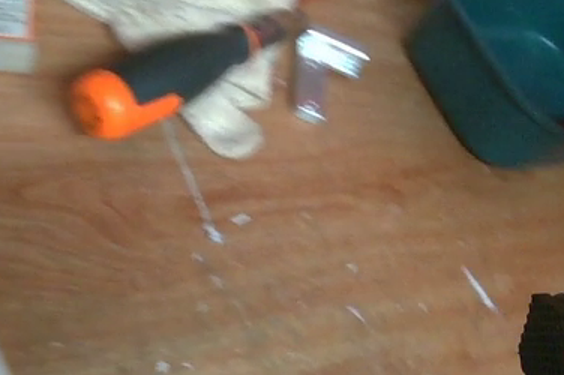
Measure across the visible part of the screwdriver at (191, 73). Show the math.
True size ≈ 3.2 cm
Edges: (176, 37), (200, 94)
Size in the image = √((200 − 176)² + (94 − 37)²) = 62 px
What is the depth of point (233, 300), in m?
0.277
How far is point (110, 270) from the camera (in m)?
0.259
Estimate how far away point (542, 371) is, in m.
0.089
